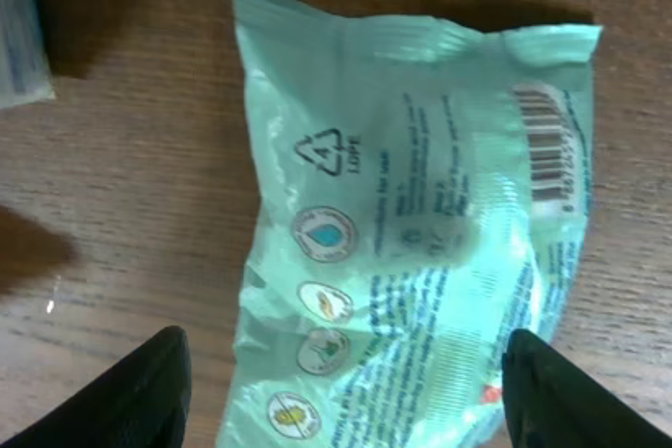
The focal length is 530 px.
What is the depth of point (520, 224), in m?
0.104
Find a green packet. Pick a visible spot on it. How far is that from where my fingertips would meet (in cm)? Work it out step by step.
Where the fingertips would meet: pixel (342, 356), depth ≈ 9.5 cm
Green packet: pixel (419, 115), depth ≈ 10.1 cm
Forward = object depth - fingertip depth = 10.1 - 9.5 = 0.6 cm
Right of the fingertips ≈ 1.5 cm
Down from the fingertips ≈ -4.4 cm
Distance = √(forward² + right² + down²) = √(0.6² + 1.5² + (-4.4)²) = 4.7 cm
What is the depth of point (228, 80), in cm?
14.4
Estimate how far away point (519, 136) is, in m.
0.104
